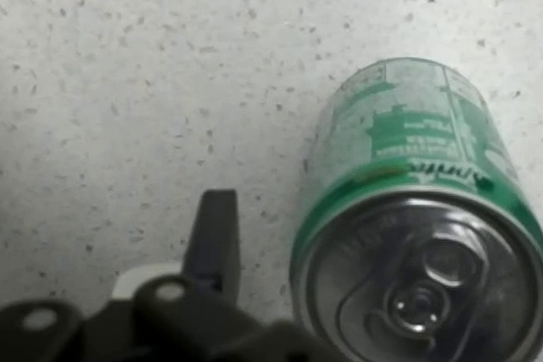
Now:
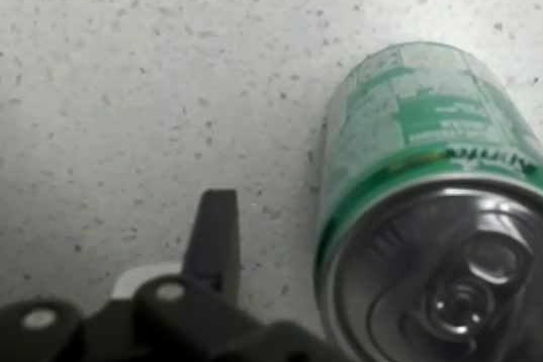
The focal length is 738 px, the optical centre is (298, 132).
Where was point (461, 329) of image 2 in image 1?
[419, 327]
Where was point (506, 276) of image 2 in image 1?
[459, 280]
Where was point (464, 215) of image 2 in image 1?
[422, 224]
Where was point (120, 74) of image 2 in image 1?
[127, 86]
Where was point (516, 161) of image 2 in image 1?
[470, 175]
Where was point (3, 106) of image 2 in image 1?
[20, 115]
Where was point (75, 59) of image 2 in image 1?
[85, 72]
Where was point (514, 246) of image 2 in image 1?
[467, 253]
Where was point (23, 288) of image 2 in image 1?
[39, 285]
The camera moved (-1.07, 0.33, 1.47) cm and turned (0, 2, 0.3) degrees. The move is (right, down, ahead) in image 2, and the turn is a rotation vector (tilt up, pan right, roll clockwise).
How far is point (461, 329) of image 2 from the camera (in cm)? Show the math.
Same point in image 1: (419, 327)
Lens distortion: small
Without the rotation = (419, 327) rotated by (0, -2, -0.3) degrees = (394, 325)
Disparity in x = 394 - 461 = -67 px
Pixels from centre = 394 - 298 = 96 px
Depth = (focal length × move right - pixels from centre × move ahead) / disparity = (738 × (-1.07) - 96 × 1.47) / (-67) = (-789.66 - 141.12) / (-67) = -930.78 / (-67) = 13.9 cm
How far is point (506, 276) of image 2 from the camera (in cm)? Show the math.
Same point in image 1: (459, 280)
Lens distortion: small
Without the rotation = (459, 280) rotated by (0, -2, -0.3) degrees = (433, 278)
Disparity in x = 433 - 506 = -73 px
Pixels from centre = 433 - 298 = 135 px
Depth = (focal length × move right - pixels from centre × move ahead) / disparity = (738 × (-1.07) - 135 × 1.47) / (-73) = (-789.66 - 198.45) / (-73) = -988.11 / (-73) = 13.5 cm
